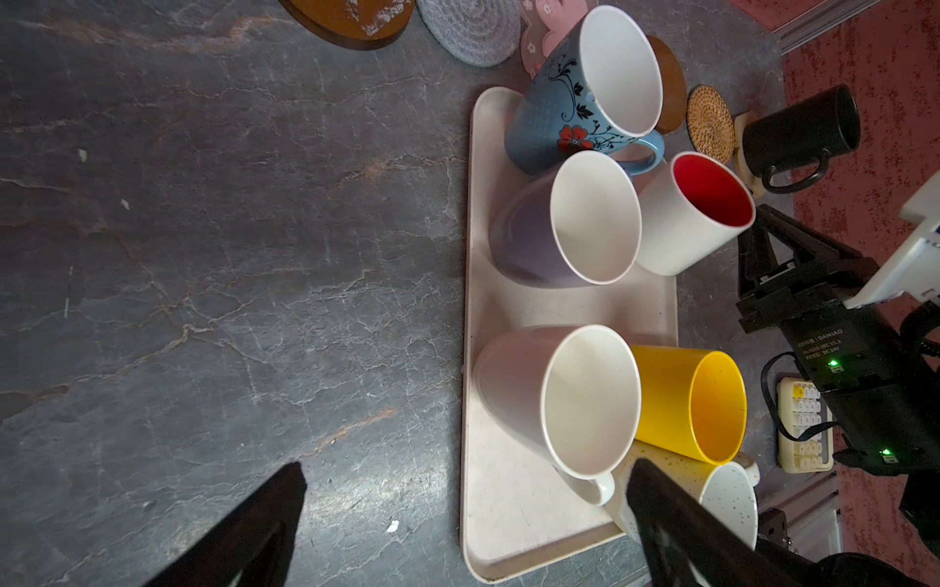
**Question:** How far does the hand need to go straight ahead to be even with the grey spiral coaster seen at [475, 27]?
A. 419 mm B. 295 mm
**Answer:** B

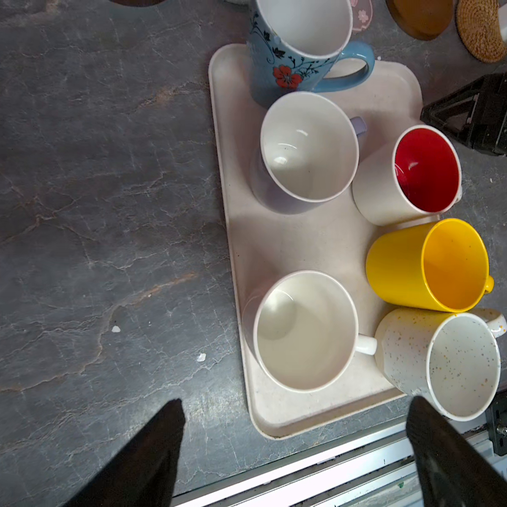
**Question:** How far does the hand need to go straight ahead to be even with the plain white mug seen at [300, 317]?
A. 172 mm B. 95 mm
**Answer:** A

